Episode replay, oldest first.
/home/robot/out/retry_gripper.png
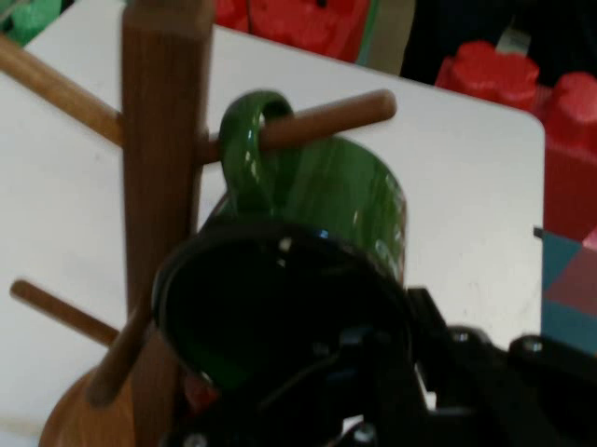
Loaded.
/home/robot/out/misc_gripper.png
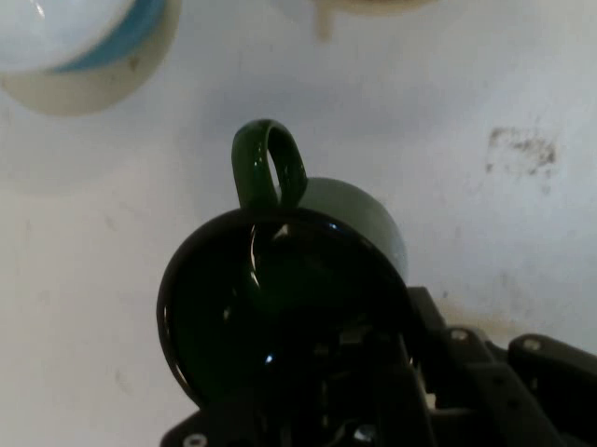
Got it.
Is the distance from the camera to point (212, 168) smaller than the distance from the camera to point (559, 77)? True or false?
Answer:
false
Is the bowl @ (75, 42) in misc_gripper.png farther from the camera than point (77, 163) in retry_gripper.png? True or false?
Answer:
false
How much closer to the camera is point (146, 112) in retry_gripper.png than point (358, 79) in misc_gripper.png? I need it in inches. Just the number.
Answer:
6.9
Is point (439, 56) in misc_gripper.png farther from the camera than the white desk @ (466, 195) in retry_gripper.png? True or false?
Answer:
false
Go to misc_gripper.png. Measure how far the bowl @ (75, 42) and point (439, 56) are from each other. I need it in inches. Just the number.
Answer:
7.9
